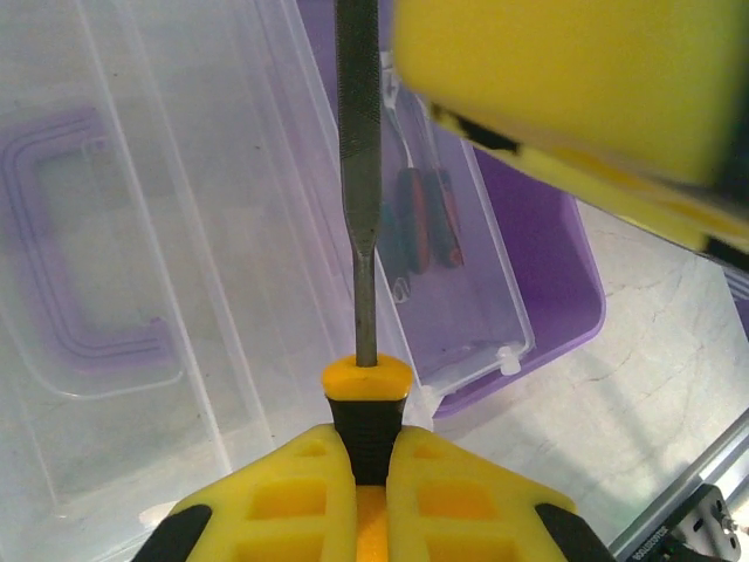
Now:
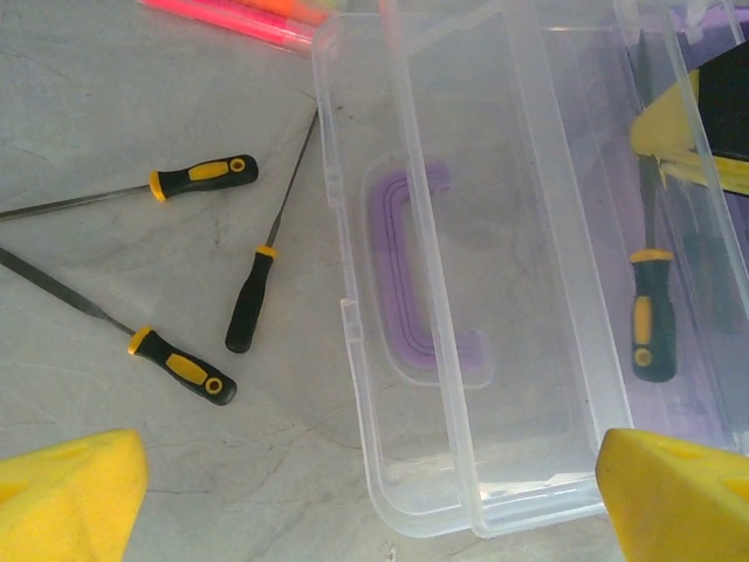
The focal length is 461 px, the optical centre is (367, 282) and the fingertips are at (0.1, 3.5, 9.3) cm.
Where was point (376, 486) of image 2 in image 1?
[38, 537]
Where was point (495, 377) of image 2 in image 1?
[196, 365]
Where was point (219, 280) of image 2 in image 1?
out of view
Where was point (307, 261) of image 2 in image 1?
out of view
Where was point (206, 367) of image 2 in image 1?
out of view
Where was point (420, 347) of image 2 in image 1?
[91, 350]
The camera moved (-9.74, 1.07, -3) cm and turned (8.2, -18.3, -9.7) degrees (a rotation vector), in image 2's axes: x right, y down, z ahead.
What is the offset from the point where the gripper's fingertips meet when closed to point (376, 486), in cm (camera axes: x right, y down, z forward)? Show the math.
Same point in image 1: (38, 537)
Lens distortion: small
Without the rotation = (38, 537) rotated by (-8.2, 18.3, 9.7) degrees = (171, 533)
Shift in x = 171 - 376 = -205 px
Pixels from centre = 171 - 367 = -196 px
Depth = (focal length * move right - pixels from centre * move ahead) / shift = (461 * (-9.74) - (-196) * (-3)) / (-205) = (-4490.14 - 588) / (-205) = -5078.14 / (-205) = 24.8 cm
Right of the camera = (x - centre x) * depth / focal length = (376 - 367) * 24.8 / 461 = 0.5 cm
Down from the camera = (y - centre y) * depth / focal length = (486 - 282) * 24.8 / 461 = 11.0 cm
Offset = (right, down, depth) - fingertips = (0.5, 11.0, 24.8) - (0.1, 3.5, 9.3) = (0.4, 7.5, 15.5) cm
Is that point where the fingertips would close? no
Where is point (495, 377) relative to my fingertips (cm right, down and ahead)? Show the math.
Same point in image 1: (196, 365)
Lens distortion: small
Without the rotation = (196, 365) rotated by (-8.2, 18.3, 9.7) degrees = (331, 410)
Shift in x = 331 - 495 = -164 px
Pixels from centre = 331 - 367 = -36 px
Depth = (focal length * move right - pixels from centre * move ahead) / shift = (461 * (-9.74) - (-36) * (-3)) / (-164) = (-4490.14 - 108) / (-164) = -4598.14 / (-164) = 28.0 cm
Right of the camera = (x - centre x) * depth / focal length = (495 - 367) * 28.0 / 461 = 7.8 cm
Down from the camera = (y - centre y) * depth / focal length = (377 - 282) * 28.0 / 461 = 5.8 cm
Offset = (right, down, depth) - fingertips = (7.8, 5.8, 28.0) - (0.1, 3.5, 9.3) = (7.7, 2.3, 18.7) cm
Is that point where the fingertips would close? no
